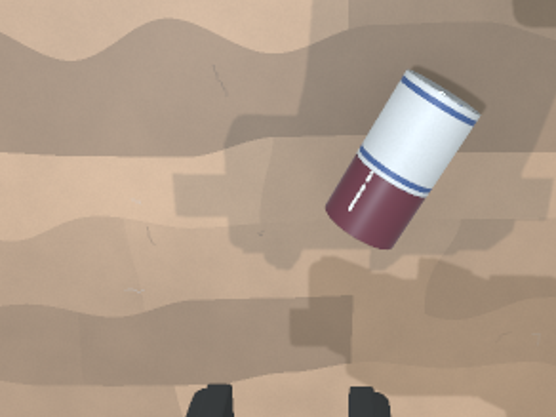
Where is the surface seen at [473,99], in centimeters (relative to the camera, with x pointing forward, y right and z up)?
(19.5, 6.3, 3.5)

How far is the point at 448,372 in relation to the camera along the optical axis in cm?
23.1

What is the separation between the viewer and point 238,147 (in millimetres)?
207

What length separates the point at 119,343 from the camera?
0.237 m

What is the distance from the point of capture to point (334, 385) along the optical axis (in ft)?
0.779

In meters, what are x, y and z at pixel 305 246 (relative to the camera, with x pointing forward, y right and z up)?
(0.217, 0.010, -0.014)

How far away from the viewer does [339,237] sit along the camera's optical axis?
0.706ft

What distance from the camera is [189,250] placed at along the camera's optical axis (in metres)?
0.221

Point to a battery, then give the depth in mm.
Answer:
(400, 160), 178 mm

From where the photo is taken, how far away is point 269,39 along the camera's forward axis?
0.637 ft

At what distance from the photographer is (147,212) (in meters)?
0.217
